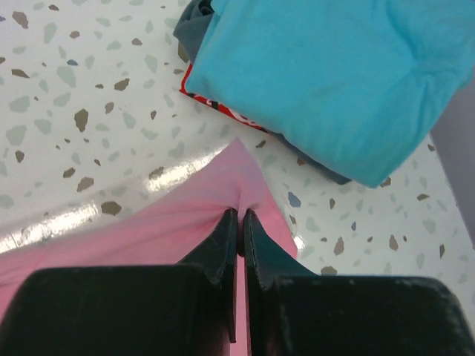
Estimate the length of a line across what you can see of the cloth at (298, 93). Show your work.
Actual size ≈ 22.2 cm
Endpoints: (195, 93), (453, 93)
Apparent size = 453 − 195 = 258 px
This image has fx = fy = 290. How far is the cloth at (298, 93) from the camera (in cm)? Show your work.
Distance = focal length × actual size / apparent size = 290 × 22.2 / 258 = 25.0 cm
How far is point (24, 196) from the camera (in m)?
0.306
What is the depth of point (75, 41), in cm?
31.8
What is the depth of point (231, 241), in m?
0.100
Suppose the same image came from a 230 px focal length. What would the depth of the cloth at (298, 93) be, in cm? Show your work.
Distance = focal length × actual size / apparent size = 230 × 22.2 / 258 = 19.8 cm
